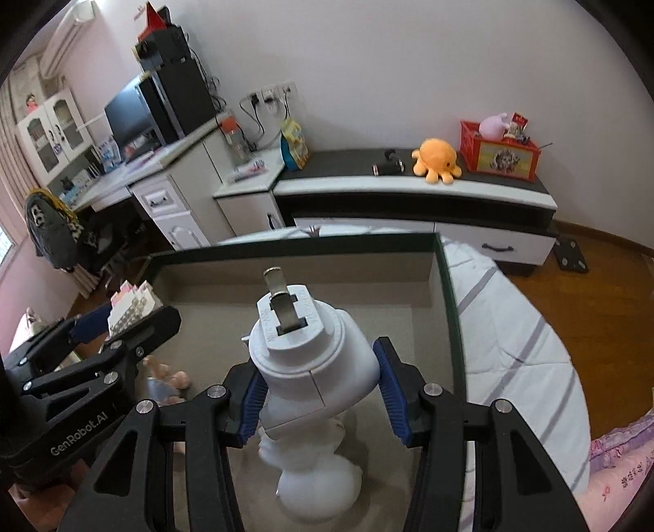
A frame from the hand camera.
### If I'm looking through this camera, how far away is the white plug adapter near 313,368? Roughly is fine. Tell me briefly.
The z-distance from the camera to the white plug adapter near 313,368 is 8cm.

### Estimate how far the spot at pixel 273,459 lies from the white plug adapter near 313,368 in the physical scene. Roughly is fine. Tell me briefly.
The white plug adapter near 313,368 and the spot at pixel 273,459 are 6cm apart.

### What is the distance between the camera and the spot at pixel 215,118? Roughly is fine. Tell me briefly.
Seen from the camera, the spot at pixel 215,118 lies at a depth of 95cm.

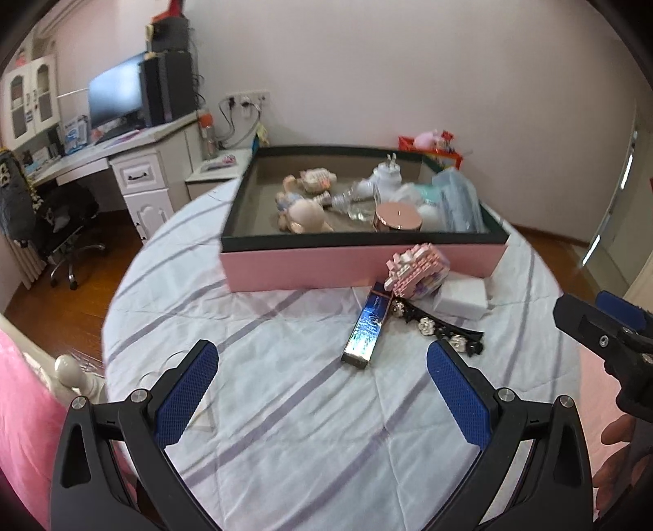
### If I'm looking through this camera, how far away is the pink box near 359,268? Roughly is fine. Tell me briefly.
The z-distance from the camera to the pink box near 359,268 is 21cm.

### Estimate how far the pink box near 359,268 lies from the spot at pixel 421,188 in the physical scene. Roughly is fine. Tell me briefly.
The spot at pixel 421,188 and the pink box near 359,268 are 13cm apart.

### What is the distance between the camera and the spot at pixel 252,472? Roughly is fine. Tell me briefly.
Seen from the camera, the spot at pixel 252,472 lies at a depth of 11cm.

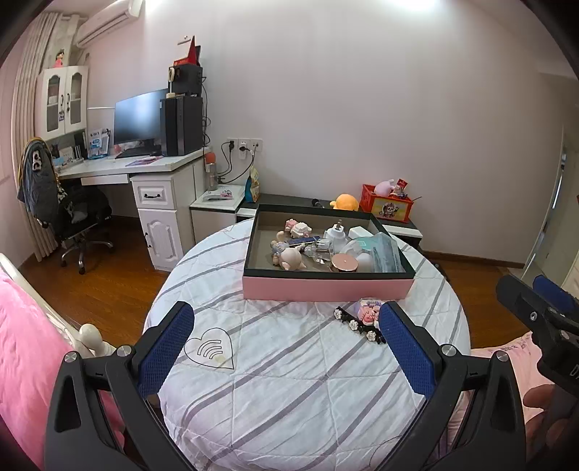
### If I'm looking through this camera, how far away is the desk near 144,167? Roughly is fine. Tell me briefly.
The z-distance from the camera to the desk near 144,167 is 100cm.

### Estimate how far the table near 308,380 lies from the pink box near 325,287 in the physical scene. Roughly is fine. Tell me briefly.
The pink box near 325,287 and the table near 308,380 are 14cm apart.

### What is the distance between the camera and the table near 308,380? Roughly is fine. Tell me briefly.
Seen from the camera, the table near 308,380 lies at a depth of 22cm.

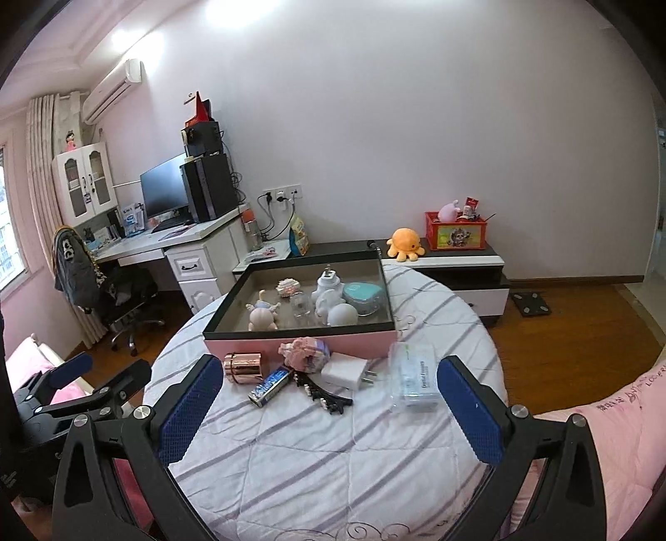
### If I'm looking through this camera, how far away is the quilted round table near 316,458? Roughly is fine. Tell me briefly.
The z-distance from the camera to the quilted round table near 316,458 is 22cm.

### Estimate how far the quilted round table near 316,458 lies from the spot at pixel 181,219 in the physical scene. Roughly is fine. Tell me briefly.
The spot at pixel 181,219 and the quilted round table near 316,458 are 171cm apart.

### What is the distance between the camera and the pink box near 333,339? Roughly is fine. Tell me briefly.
Seen from the camera, the pink box near 333,339 lies at a depth of 33cm.

